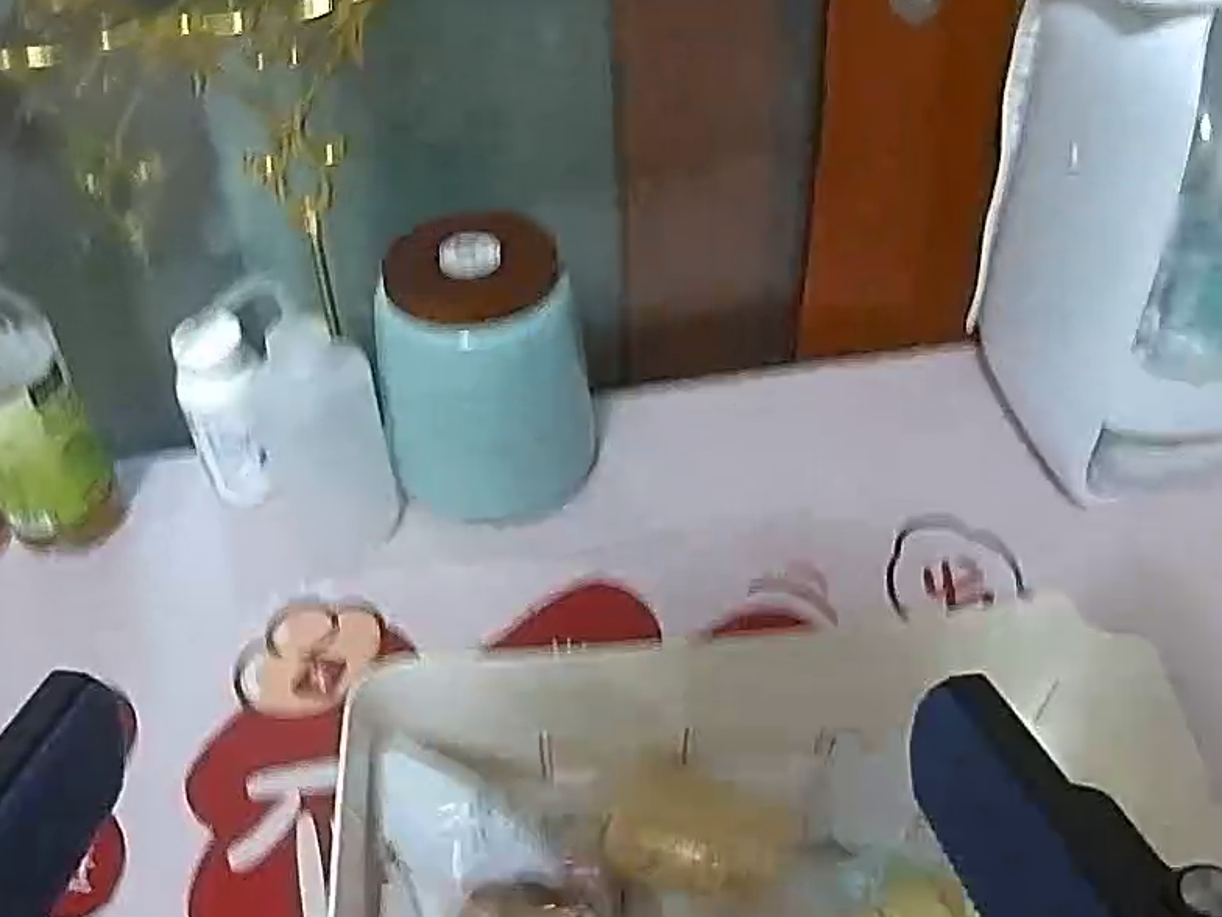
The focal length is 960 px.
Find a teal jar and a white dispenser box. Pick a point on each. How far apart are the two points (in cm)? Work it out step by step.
Teal jar: at (483, 371), depth ~ 44.6 cm
White dispenser box: at (1216, 215), depth ~ 37.2 cm
Offset in the image plane ~ 37.0 cm
Depth offset = 44.6 - 37.2 = 7.4 cm
Straight-line distance = sqrt(offset in the image plane**2 + depth offset**2) = sqrt(37.0**2 + 7.4**2) = 37.7 cm
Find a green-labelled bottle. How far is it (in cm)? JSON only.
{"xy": [16, 403], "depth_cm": 44.5}
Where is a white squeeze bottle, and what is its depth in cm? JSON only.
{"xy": [281, 403], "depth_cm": 44.9}
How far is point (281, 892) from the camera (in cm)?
36.0
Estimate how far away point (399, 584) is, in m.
0.487
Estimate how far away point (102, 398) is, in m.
0.587
